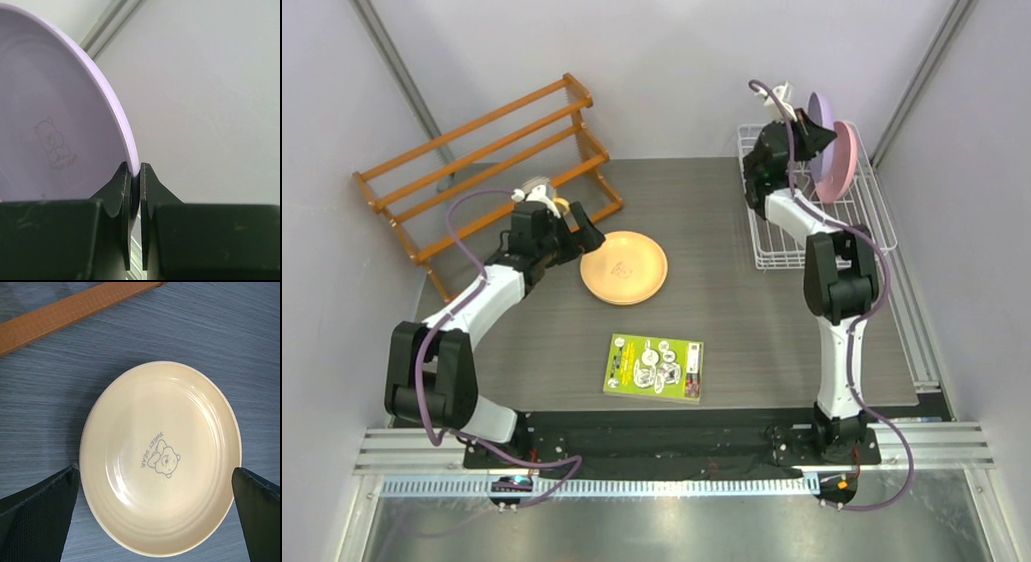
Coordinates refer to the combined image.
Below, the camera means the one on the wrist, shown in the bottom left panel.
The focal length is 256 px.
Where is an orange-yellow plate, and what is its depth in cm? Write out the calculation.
Location: (160, 457)
Endpoints: (139, 553), (179, 363)
Apparent size = sqrt((179 - 139)**2 + (553 - 363)**2) = 194 px
True size ~ 19.2 cm
Distance = focal length * true size / apparent size = 256 * 19.2 / 194 = 25.3 cm
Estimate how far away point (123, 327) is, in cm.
27.0
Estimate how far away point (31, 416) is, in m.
0.227
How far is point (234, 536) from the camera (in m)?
0.355
